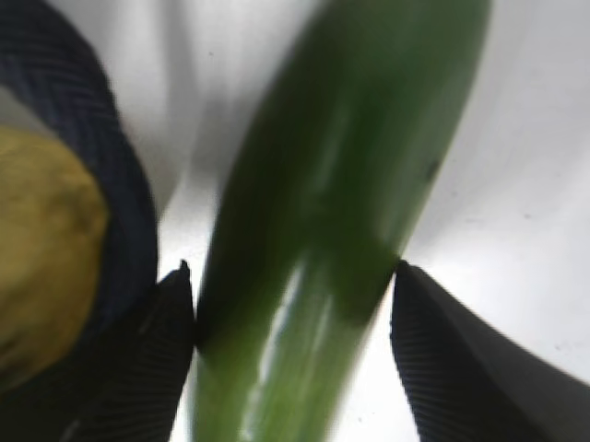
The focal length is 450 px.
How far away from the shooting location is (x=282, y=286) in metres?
0.115

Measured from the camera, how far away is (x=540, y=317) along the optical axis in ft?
0.510

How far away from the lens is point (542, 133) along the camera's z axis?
5.23 inches

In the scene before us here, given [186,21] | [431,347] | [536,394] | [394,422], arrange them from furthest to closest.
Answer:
[394,422]
[186,21]
[431,347]
[536,394]

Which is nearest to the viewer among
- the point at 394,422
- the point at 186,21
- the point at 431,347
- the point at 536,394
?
the point at 536,394

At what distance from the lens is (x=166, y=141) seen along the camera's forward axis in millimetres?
143

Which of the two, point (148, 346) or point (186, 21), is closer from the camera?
point (148, 346)

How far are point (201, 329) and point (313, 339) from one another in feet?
0.101

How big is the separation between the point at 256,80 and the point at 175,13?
29mm

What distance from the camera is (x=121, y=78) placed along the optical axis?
13.6 cm

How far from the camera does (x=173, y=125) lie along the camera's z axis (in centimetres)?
14.1

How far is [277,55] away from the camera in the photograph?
0.127 metres

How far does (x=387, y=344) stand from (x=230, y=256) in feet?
0.252

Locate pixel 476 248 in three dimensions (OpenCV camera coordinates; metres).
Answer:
(0.058, 0.014, 0.148)

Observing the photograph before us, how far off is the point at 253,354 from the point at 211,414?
0.025 metres

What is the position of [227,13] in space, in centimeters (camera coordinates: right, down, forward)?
(-2.0, -5.4, 12.8)

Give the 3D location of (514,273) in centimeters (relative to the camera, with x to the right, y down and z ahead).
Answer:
(7.2, 2.3, 15.0)

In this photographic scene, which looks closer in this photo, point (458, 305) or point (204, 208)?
point (458, 305)

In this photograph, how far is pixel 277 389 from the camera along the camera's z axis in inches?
4.80

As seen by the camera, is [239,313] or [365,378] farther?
[365,378]

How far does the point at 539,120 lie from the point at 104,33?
0.128 m

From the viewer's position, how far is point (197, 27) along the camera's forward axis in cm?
13.0

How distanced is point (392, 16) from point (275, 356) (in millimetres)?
89
